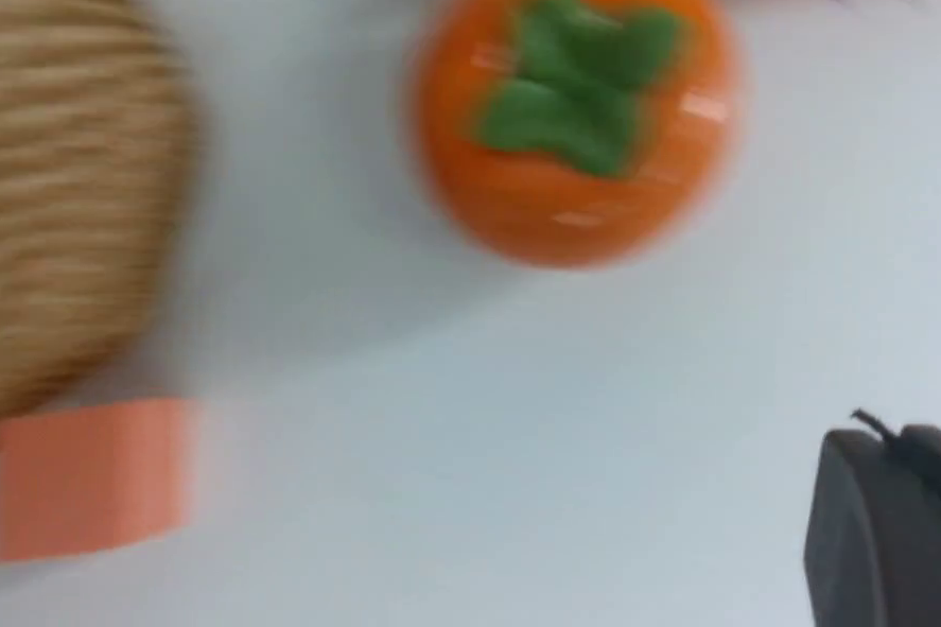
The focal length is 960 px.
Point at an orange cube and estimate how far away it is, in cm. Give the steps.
Position in the image: (91, 464)
Endpoints: (79, 408), (97, 549)
Span in pixels = √((97 − 79)² + (549 − 408)²) = 142 px
True span ≈ 3.4 cm
Depth = focal length × true span / span in pixels = 960 × 3.4 / 142 = 23.0 cm
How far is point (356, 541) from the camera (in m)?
0.267
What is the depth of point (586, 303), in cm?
28.0
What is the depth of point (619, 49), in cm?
22.0
